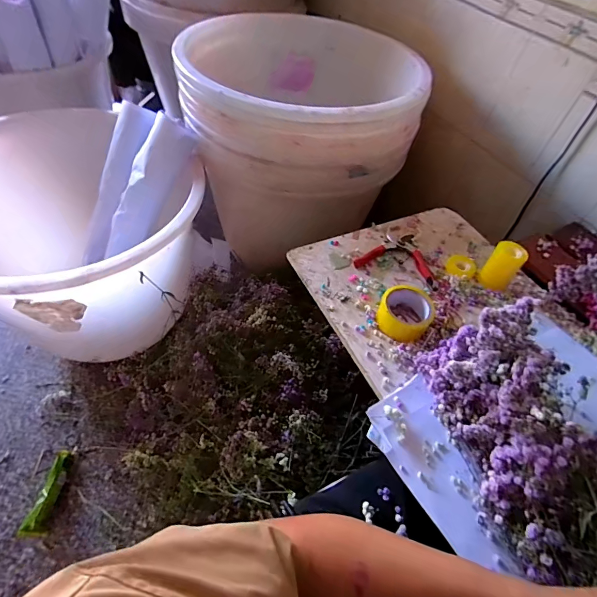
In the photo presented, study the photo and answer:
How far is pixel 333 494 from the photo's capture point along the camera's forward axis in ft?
1.946

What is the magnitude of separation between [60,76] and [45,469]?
1360 millimetres

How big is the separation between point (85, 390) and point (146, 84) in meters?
1.889

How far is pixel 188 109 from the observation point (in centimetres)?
105.4

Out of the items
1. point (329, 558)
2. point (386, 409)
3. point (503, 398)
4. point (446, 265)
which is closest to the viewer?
point (329, 558)

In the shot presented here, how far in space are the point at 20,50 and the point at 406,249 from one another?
4.868ft

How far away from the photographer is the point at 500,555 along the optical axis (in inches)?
18.87

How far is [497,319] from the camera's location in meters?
0.499

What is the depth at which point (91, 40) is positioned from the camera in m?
1.419

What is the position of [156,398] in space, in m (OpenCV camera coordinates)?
(-0.436, 0.306, 1.125)

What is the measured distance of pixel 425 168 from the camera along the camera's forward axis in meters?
1.422

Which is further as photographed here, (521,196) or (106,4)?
(106,4)

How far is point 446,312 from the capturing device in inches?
28.88

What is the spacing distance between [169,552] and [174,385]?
83.6cm

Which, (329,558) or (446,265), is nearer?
(329,558)

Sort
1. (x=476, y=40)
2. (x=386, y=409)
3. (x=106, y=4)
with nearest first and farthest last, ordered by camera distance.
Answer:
(x=386, y=409) < (x=476, y=40) < (x=106, y=4)

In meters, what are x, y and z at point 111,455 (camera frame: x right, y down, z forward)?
(-0.546, 0.460, 1.074)

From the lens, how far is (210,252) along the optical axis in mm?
1503

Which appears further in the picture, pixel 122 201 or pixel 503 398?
pixel 122 201

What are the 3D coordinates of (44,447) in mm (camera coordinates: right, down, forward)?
(-750, 440, 1084)

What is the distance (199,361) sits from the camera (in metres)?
0.998

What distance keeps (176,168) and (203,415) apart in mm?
686

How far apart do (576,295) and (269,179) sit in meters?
0.808
